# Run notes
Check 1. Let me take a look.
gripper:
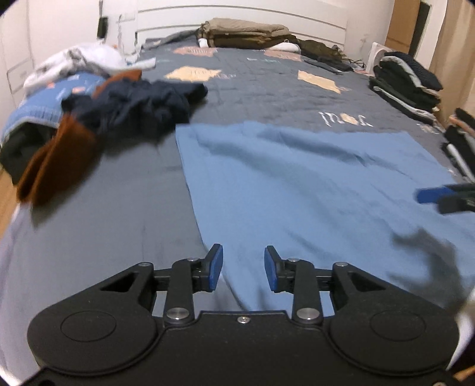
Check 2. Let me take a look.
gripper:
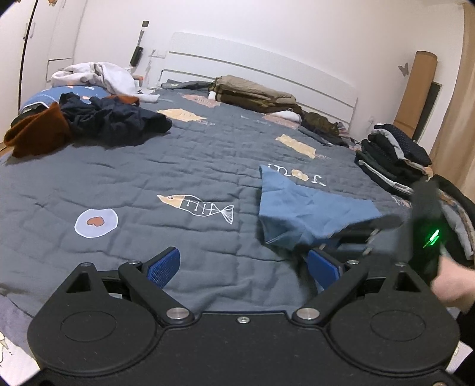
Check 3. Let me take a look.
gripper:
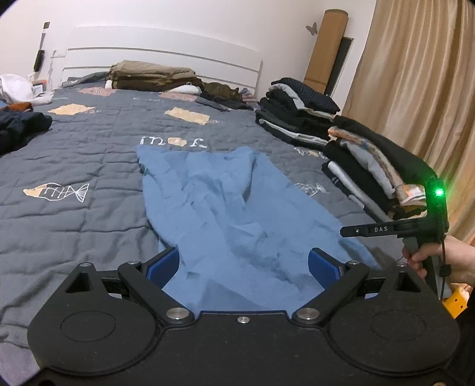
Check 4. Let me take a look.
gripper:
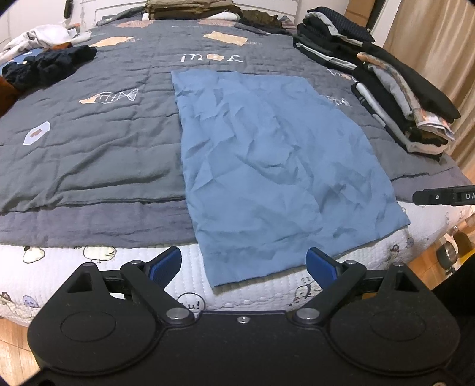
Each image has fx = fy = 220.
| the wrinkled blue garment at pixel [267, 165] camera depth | 30.2 cm. |
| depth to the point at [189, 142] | 29.3 cm. |
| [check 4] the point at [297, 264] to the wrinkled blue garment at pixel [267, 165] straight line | 13.6 cm. |
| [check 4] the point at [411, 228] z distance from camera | 34.3 cm. |
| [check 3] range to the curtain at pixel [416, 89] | 103.9 cm. |
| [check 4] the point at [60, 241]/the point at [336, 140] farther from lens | The point at [336, 140]. |
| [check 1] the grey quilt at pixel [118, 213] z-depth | 28.7 cm. |
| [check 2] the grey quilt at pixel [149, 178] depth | 40.9 cm. |
